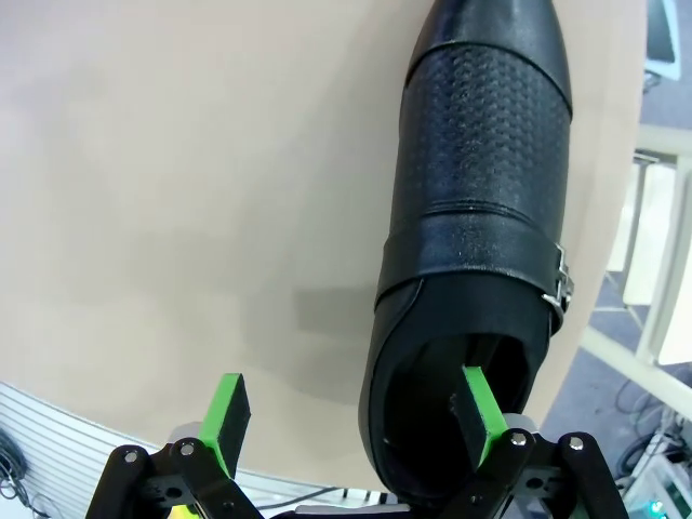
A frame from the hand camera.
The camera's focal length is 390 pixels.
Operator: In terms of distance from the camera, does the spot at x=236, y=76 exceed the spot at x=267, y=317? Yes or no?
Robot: No.
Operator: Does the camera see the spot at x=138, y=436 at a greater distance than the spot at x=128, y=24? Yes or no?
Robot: Yes.
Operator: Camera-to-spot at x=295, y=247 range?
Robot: ~0.214 m.
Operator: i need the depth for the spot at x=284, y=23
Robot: ~0.174 m.
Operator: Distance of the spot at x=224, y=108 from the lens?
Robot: ~0.191 m.
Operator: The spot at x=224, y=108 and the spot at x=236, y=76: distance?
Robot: ~0.019 m.
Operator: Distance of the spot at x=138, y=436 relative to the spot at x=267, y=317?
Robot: ~0.176 m.
